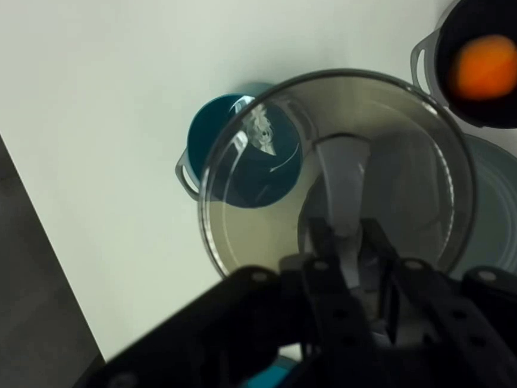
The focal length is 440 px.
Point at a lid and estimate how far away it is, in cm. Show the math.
Position in the image: (417, 155)
Edge pixels: (203, 173), (472, 168)
Apparent span = √((472 - 203)² + (173 - 168)²) = 269 px
True span ≈ 11.9 cm
Distance = focal length × true span / apparent span = 440 × 11.9 / 269 = 19.5 cm
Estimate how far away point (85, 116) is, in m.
0.54
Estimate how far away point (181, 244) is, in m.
0.58
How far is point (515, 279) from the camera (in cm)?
11.8
